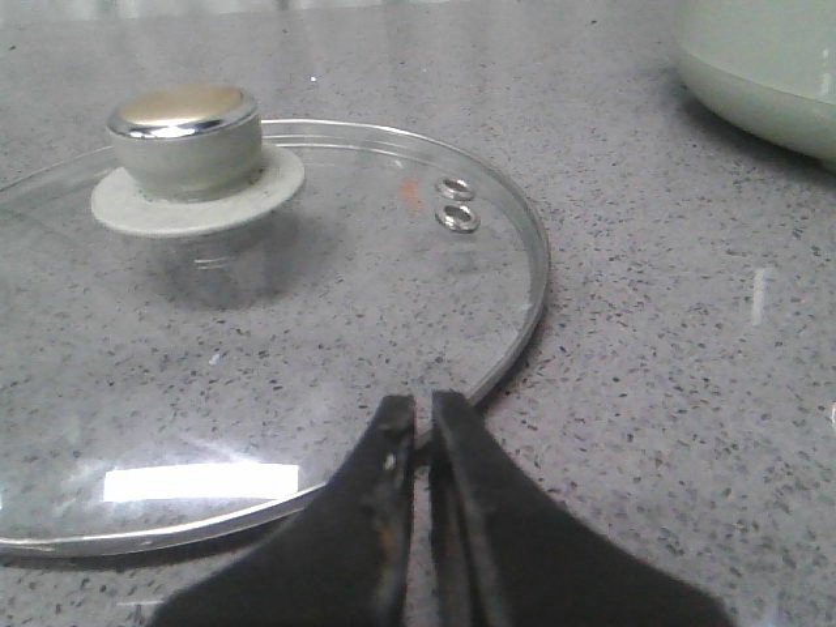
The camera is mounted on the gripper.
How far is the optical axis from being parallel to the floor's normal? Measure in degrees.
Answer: 52
